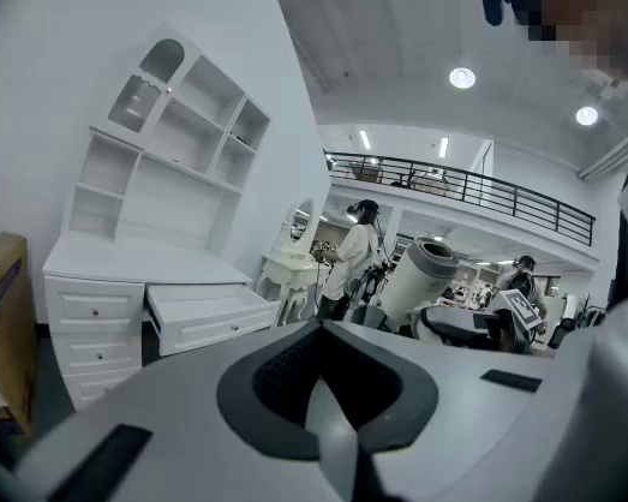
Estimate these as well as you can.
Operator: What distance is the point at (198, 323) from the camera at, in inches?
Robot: 22.4 inches
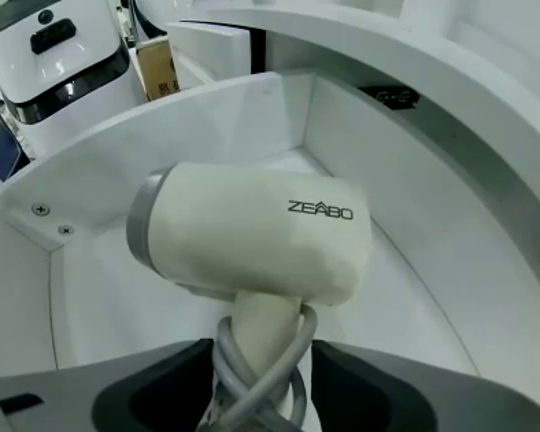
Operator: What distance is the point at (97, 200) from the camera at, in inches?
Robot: 5.4 inches
